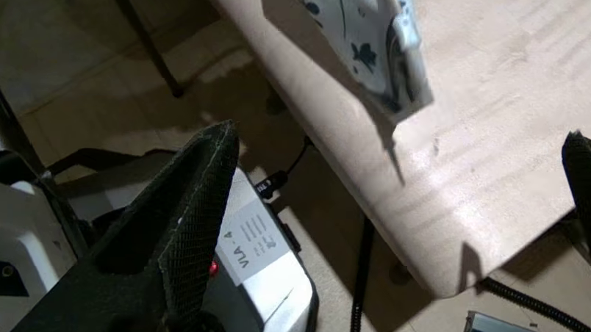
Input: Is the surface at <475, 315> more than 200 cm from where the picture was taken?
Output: no
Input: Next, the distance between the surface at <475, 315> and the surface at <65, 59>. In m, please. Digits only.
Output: 1.088
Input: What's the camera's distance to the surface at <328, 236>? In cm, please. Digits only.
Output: 101.3
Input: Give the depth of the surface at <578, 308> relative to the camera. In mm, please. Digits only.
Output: 907
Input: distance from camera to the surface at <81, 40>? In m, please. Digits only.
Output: 1.204
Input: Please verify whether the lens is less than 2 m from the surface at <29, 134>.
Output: yes
